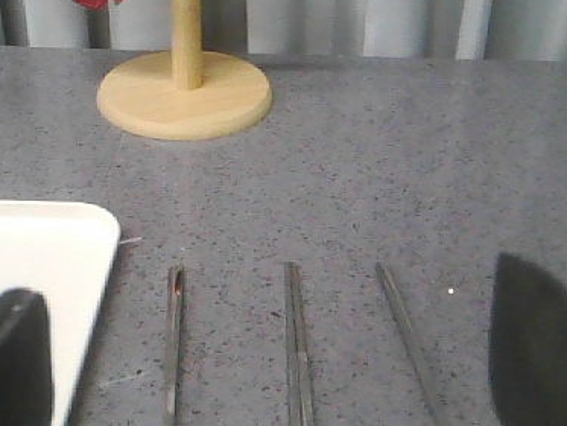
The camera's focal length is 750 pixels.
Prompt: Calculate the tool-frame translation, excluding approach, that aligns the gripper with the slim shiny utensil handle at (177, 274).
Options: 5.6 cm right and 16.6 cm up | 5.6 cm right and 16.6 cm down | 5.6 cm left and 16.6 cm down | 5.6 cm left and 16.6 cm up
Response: 5.6 cm left and 16.6 cm down

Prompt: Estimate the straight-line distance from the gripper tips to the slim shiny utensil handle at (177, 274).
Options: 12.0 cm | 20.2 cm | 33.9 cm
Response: 33.9 cm

